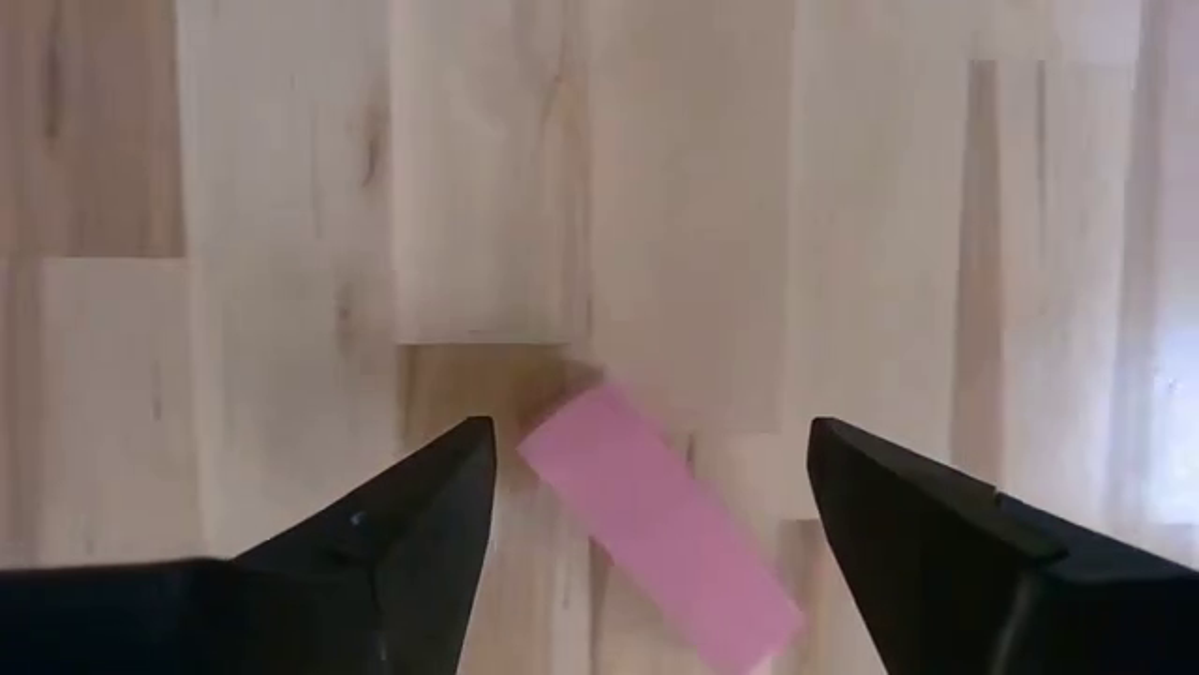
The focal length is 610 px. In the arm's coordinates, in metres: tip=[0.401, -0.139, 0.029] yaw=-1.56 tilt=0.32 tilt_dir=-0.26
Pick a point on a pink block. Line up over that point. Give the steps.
Pink block: at (654, 529)
Going straight down, the gripper lands at: (645, 412)
Gap right in the image: about 0.003 m
Gap up in the image: about -0.027 m
Image right, in the arm's axes = (cos(yaw), sin(yaw)) = (cos(-1.56), sin(-1.56)) = (0.011, -1.000)
Image up, in the arm's axes = (-sin(yaw), cos(yaw)) = (1.000, 0.011)
Move = gap right * image right + gap up * image up = 0.003 * (0.011, -1.000) + (-0.027) * (1.000, 0.011) = (-0.027, -0.003) m
Target = tip + move = (0.401, -0.139) + (-0.027, -0.003) = (0.374, -0.142) m
Distance to move = sqrt((-0.027)^2 + (-0.003)^2) = 0.027 m
Lined up before moving (within 0.02 m)? 0.027 >= 0.02, so no
